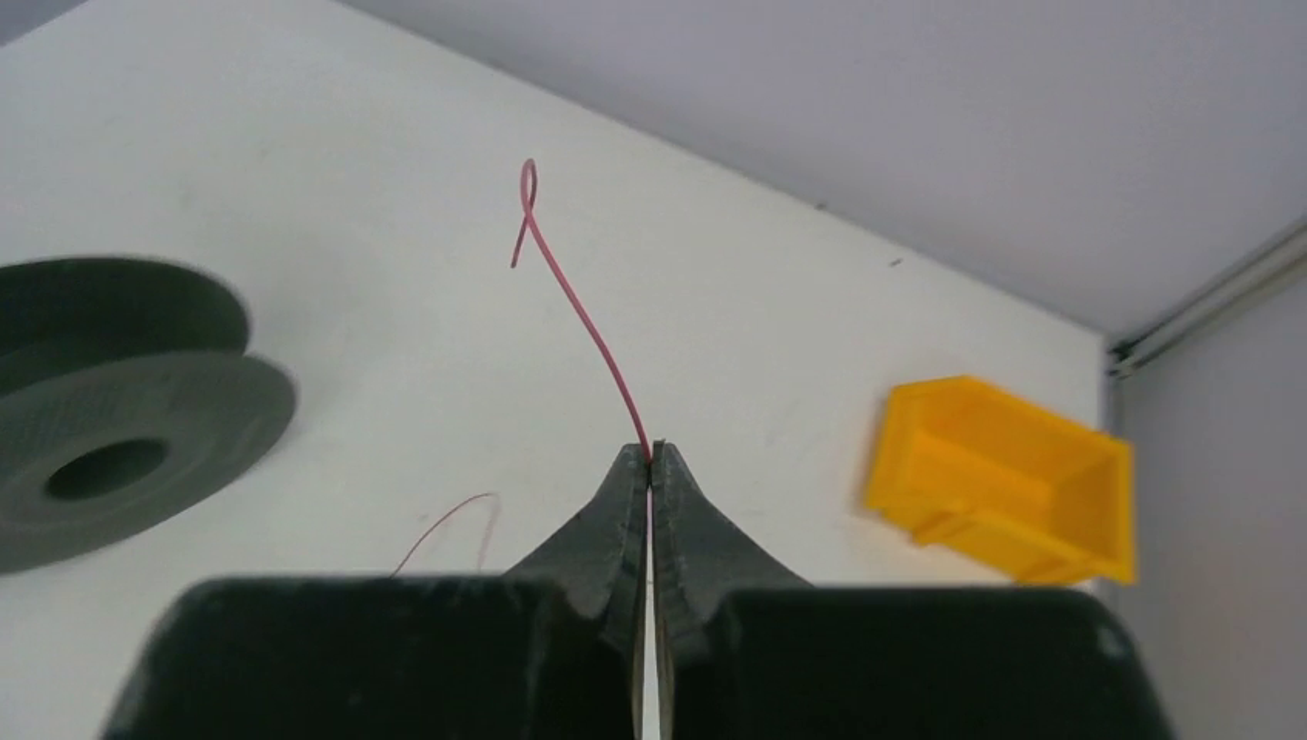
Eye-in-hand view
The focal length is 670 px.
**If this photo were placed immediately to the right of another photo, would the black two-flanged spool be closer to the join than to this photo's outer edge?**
yes

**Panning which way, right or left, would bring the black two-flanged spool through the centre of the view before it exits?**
left

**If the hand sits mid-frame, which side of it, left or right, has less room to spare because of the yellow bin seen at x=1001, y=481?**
right

